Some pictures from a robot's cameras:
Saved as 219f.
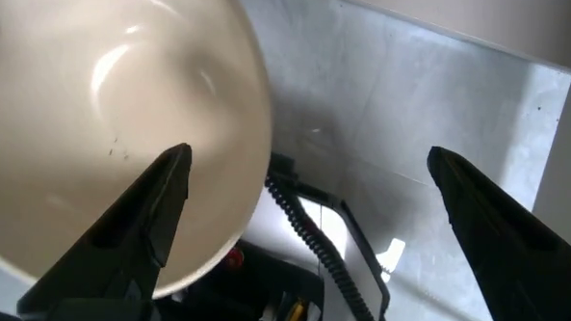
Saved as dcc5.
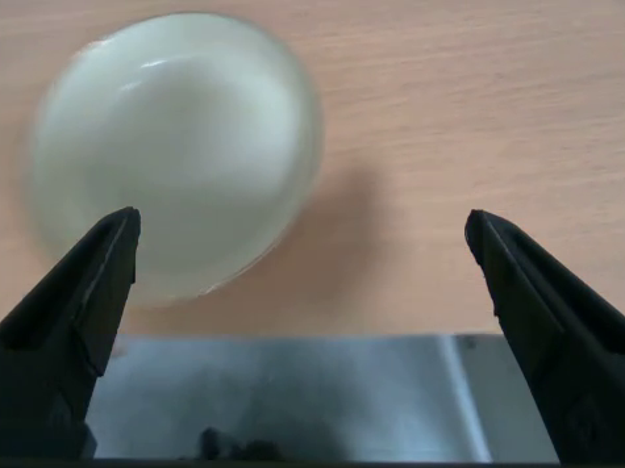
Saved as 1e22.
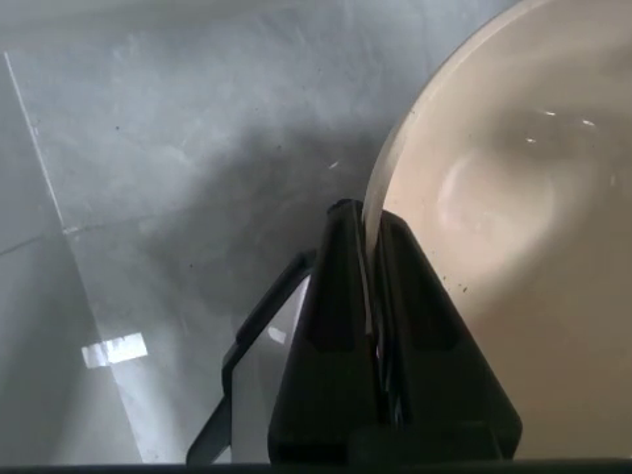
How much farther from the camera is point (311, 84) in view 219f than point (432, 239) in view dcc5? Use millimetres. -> 427 millimetres
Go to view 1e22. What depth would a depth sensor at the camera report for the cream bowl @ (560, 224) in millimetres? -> 165 millimetres
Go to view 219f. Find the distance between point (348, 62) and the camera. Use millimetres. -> 621 millimetres
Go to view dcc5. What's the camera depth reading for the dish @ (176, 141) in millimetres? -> 244 millimetres
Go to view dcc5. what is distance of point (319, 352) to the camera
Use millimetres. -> 201 millimetres
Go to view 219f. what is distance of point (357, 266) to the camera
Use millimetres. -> 450 millimetres
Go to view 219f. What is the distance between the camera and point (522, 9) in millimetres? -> 436 millimetres
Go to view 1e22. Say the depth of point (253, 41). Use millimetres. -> 582 millimetres
